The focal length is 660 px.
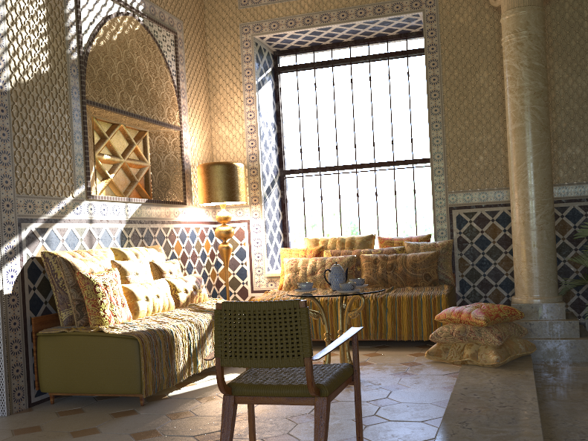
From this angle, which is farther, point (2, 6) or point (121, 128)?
point (121, 128)

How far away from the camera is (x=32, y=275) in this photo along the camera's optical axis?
698 cm

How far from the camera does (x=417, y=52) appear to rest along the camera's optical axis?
11.2m

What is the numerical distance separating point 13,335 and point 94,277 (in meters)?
0.95

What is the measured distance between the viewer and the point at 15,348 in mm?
6679

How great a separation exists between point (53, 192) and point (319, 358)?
179 inches

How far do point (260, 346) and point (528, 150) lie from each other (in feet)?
19.8

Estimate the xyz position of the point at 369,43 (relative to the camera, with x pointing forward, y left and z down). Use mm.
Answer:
(11487, -1306, -3065)

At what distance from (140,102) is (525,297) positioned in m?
5.91

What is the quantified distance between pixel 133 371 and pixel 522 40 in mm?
6518

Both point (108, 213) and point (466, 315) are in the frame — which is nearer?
point (466, 315)

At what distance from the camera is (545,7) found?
962 centimetres

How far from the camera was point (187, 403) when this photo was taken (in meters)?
6.56

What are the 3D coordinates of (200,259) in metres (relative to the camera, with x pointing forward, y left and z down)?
(10.63, 1.50, 0.64)

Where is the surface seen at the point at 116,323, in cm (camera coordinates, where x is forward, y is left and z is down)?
(691, 185, 107)

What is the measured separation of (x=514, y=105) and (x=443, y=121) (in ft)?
4.46

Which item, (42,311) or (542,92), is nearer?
(42,311)

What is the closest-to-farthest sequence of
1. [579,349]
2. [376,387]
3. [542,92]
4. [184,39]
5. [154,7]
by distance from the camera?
[376,387] → [579,349] → [542,92] → [154,7] → [184,39]

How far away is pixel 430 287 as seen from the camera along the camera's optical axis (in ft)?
30.5

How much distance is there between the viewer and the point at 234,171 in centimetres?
1011

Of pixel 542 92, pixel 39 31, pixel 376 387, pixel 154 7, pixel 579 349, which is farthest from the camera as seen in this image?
pixel 154 7

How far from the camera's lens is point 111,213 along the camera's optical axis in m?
8.40

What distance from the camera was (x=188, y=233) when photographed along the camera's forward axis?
10.3 m
